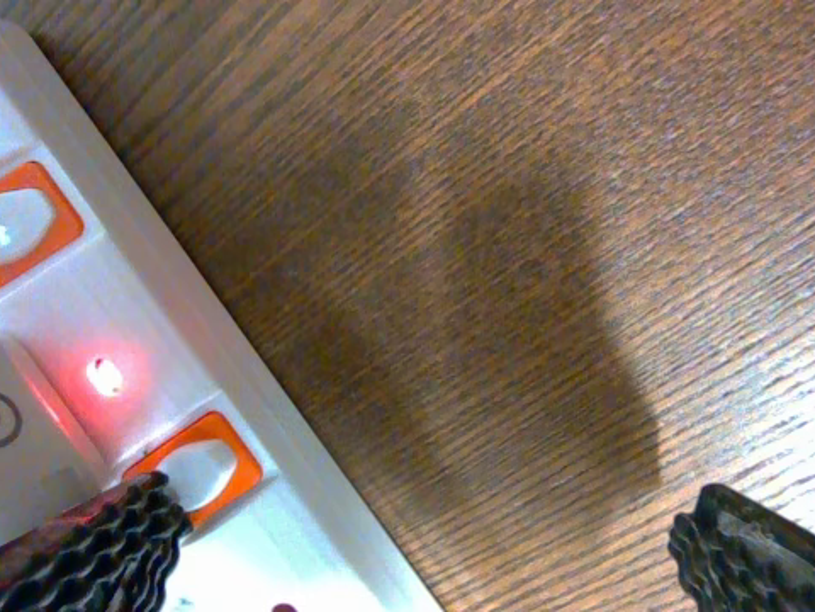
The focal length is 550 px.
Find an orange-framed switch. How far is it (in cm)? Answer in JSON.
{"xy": [189, 463], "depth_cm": 9.9}
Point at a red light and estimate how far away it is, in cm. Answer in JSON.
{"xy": [106, 374], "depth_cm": 9.8}
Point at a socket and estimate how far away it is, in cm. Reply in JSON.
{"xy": [51, 342], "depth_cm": 9.7}
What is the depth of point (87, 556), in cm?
7.2
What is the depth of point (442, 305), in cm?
11.1
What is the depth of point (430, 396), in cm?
11.4
